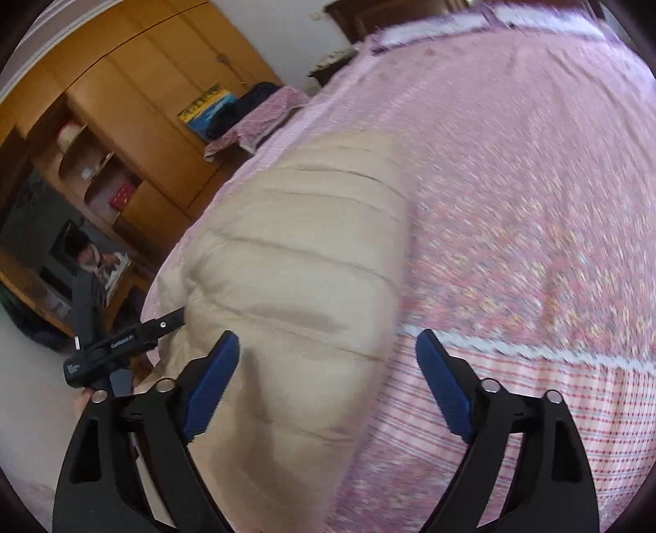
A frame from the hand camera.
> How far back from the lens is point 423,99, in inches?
15.8 in
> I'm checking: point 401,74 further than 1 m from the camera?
No
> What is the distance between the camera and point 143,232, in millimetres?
1474 mm
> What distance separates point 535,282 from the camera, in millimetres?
127 mm
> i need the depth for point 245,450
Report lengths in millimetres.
105 mm
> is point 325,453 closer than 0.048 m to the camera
No
